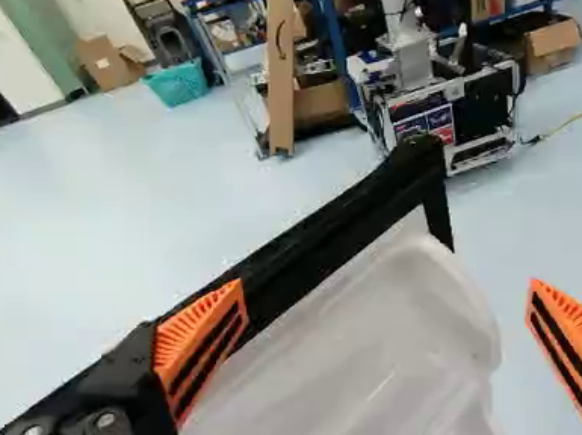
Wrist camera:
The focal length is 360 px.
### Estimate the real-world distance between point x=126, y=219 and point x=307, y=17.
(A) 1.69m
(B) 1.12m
(A)

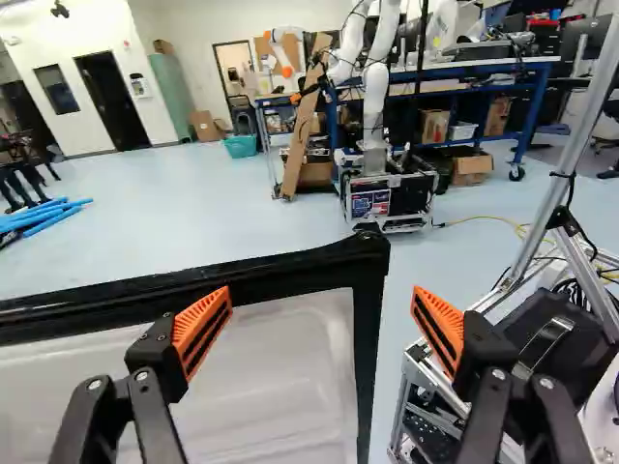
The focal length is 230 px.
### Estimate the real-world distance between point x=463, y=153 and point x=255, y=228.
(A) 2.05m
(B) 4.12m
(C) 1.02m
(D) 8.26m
(A)

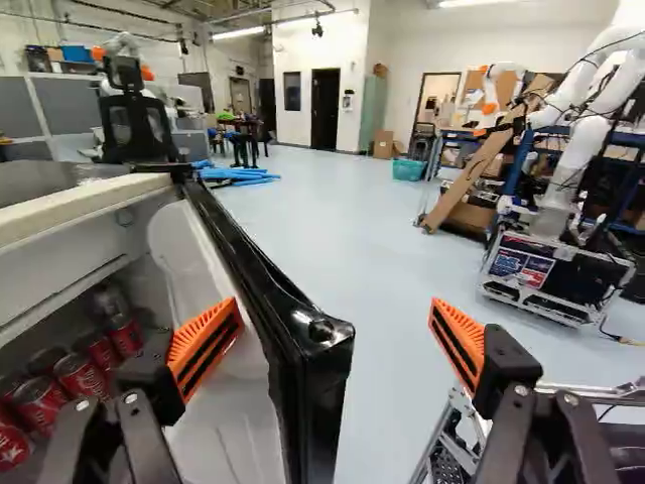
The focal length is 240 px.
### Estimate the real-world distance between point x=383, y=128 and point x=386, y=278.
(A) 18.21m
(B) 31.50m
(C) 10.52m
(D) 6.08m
(D)

